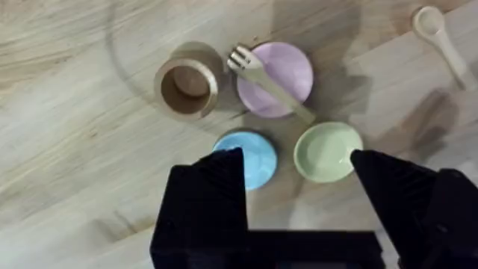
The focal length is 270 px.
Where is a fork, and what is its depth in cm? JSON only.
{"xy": [244, 63], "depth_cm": 27.1}
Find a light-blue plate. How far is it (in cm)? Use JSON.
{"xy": [248, 140], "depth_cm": 31.6}
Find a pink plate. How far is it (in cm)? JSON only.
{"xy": [286, 62], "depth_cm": 28.0}
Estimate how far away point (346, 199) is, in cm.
35.6
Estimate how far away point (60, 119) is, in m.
0.312
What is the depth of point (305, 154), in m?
0.324
